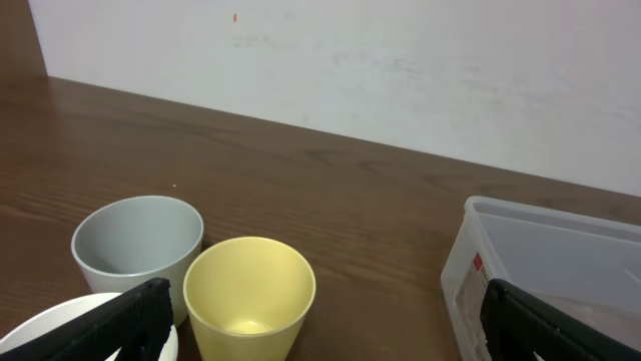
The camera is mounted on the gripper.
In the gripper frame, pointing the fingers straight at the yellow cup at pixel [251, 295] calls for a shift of 5.3 centimeters left and 11.2 centimeters down.
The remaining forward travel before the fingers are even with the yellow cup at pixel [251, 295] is 11.0 centimeters.
